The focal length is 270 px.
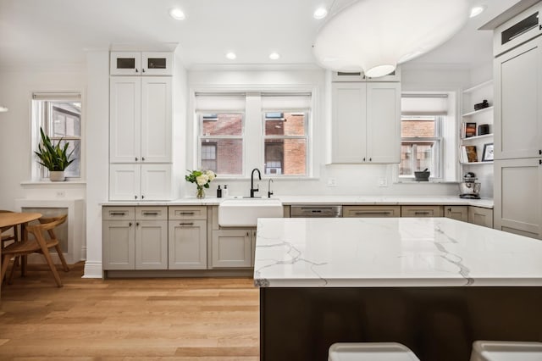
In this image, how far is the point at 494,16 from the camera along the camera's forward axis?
2508 millimetres

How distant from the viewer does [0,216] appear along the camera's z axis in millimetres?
2973

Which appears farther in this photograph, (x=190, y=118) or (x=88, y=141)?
(x=190, y=118)

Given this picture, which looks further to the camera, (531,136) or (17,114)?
(17,114)

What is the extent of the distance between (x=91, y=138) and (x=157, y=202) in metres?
1.10

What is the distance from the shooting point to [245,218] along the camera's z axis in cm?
298

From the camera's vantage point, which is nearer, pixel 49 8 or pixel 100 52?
pixel 49 8

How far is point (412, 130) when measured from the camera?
382cm

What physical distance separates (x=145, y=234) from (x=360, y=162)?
2.77m

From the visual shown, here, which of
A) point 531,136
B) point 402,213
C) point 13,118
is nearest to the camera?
point 531,136

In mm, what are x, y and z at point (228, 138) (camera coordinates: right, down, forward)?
(-618, -605, 3855)

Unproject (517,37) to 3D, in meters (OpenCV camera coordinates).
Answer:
(2.16, -1.25, 2.34)

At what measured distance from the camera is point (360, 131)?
11.2 feet

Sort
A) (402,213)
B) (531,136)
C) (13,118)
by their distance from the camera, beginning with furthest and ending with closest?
(13,118)
(402,213)
(531,136)

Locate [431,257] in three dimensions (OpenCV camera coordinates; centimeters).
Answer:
(58, 28, 97)

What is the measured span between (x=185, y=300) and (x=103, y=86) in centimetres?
262

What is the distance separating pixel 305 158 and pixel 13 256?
140 inches

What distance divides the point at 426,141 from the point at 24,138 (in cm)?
566

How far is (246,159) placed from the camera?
381 cm

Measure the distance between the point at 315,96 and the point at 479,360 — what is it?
3.38m

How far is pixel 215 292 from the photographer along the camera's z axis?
279cm

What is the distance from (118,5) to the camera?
2430mm

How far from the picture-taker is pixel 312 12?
2494 millimetres
